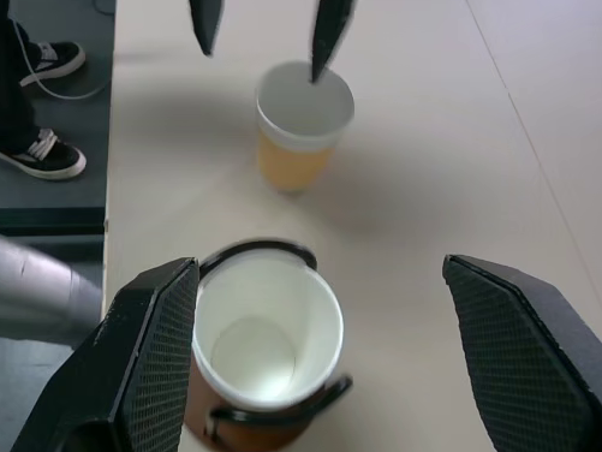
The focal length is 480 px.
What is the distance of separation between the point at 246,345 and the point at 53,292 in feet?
0.866

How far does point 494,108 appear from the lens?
1.553 ft

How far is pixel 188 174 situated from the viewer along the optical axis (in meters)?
0.379

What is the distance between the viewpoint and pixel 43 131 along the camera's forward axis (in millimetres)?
1165

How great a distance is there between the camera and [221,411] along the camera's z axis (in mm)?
208

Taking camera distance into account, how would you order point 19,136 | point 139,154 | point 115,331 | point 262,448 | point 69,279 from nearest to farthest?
point 115,331
point 262,448
point 139,154
point 69,279
point 19,136

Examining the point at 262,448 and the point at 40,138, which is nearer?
the point at 262,448

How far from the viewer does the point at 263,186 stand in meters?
0.384

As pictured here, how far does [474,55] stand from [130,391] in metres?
0.527

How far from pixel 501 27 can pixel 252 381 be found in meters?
0.467

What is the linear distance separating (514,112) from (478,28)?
118 mm

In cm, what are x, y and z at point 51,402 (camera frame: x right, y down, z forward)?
(-3.2, 2.3, 5.9)

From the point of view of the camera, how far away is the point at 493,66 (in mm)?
502

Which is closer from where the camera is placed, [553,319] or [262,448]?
[553,319]

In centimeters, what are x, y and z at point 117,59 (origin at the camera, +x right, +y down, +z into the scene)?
(-16.9, -15.3, 42.3)

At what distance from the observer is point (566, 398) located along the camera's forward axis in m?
0.065

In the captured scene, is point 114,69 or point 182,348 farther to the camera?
point 114,69

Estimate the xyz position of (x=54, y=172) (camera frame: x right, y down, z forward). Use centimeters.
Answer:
(-63.7, -13.8, 118.3)

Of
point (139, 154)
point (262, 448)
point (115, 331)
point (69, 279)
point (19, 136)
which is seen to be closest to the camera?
point (115, 331)

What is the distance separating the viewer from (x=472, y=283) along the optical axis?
0.310ft

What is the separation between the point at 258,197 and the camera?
0.379 m

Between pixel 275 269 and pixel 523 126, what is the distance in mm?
336
